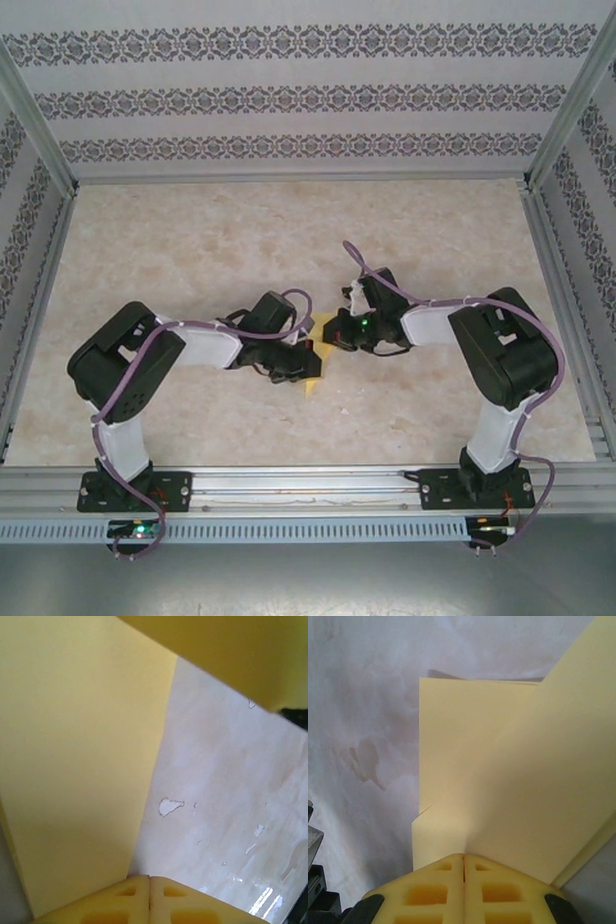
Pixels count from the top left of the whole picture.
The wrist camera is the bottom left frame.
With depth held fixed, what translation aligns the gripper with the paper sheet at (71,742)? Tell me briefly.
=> About 2 cm to the left and 5 cm up.
